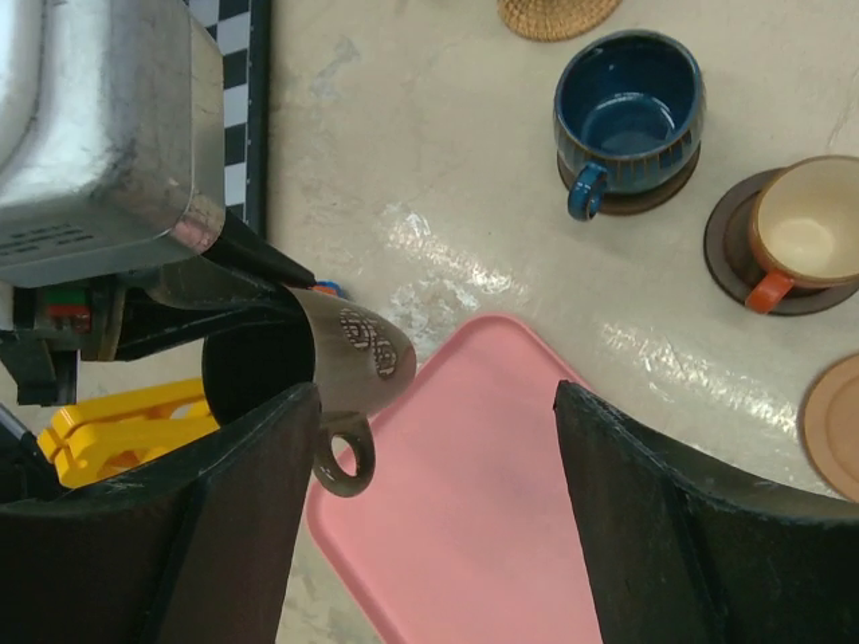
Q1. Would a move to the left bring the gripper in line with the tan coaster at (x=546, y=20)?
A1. No.

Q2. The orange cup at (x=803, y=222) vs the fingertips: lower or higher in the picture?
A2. Higher.

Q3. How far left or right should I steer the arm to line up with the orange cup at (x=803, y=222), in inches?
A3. right 7.1

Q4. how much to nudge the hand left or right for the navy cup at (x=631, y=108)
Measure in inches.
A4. right 5.0

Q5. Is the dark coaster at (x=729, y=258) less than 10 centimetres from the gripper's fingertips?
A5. No.

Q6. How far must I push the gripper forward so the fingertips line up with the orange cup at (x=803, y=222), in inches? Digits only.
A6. 4.9

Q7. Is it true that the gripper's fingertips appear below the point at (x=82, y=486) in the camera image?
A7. No.

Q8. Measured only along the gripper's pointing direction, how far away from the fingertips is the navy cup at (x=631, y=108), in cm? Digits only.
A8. 24.9

